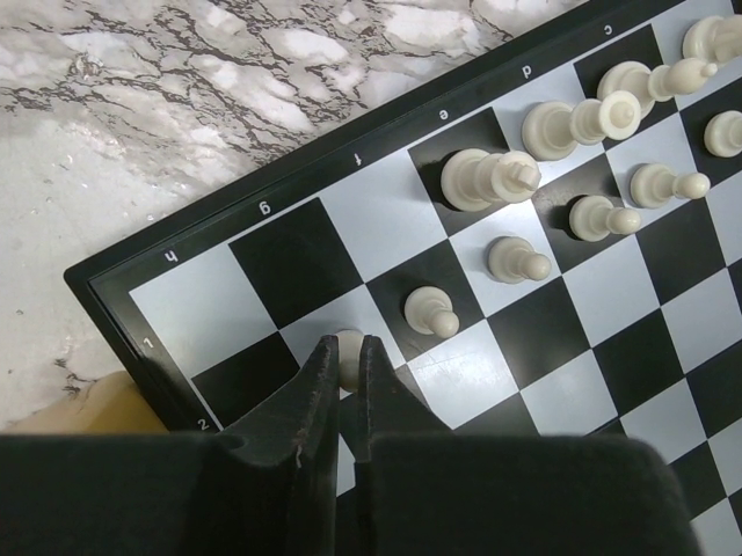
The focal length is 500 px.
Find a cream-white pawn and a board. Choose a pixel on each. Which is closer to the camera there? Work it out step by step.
Cream-white pawn: at (598, 219), depth ≈ 16.7 cm
Board: at (681, 344), depth ≈ 19.3 cm
Depths: 16.7 < 19.3
Answer: cream-white pawn
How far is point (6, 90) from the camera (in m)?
0.149
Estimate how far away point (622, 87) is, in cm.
16.0
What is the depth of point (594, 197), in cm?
16.9
